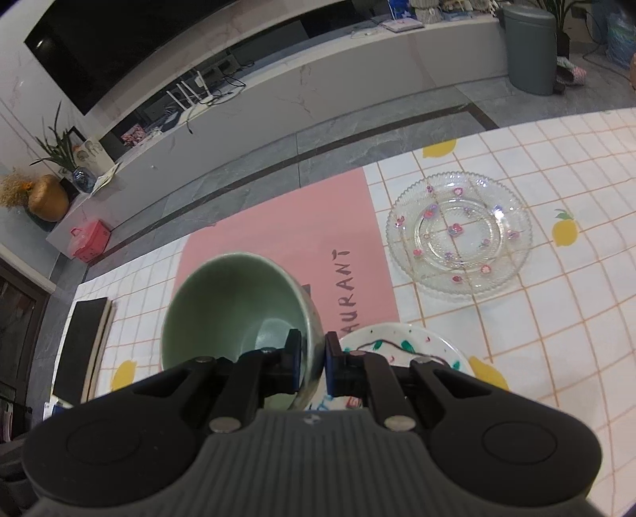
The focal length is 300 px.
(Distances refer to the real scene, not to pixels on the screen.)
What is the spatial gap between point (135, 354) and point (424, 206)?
1.391 ft

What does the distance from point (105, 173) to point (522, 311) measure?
1993mm

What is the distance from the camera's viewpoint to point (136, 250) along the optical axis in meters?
1.331

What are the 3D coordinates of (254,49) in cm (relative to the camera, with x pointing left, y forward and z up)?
(28.6, 114.9, 107.0)

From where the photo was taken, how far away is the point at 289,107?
1.175m

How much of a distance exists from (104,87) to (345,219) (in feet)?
5.069

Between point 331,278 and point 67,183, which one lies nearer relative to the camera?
point 331,278

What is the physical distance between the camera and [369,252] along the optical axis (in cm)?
30.3

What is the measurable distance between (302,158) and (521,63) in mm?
1086

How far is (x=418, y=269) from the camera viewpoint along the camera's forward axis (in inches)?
10.38

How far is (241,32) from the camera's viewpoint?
1041 mm

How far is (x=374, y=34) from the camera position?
0.983 metres

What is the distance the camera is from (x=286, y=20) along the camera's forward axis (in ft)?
3.405

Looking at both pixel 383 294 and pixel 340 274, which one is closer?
pixel 383 294

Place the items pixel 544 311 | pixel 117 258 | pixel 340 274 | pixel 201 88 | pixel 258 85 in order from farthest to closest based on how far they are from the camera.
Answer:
pixel 117 258 → pixel 201 88 → pixel 258 85 → pixel 340 274 → pixel 544 311

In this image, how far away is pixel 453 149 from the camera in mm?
331

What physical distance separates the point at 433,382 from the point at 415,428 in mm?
22

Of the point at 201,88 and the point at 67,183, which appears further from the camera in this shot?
the point at 67,183

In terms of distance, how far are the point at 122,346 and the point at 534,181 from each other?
1.990 feet

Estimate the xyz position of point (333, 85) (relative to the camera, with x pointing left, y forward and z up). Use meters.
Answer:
(-0.086, 1.097, 0.776)

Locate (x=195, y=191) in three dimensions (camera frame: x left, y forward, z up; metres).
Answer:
(0.583, 1.366, 0.383)

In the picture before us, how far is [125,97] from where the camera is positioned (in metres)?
1.179

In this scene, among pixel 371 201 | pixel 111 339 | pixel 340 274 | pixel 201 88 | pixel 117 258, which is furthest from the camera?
pixel 117 258
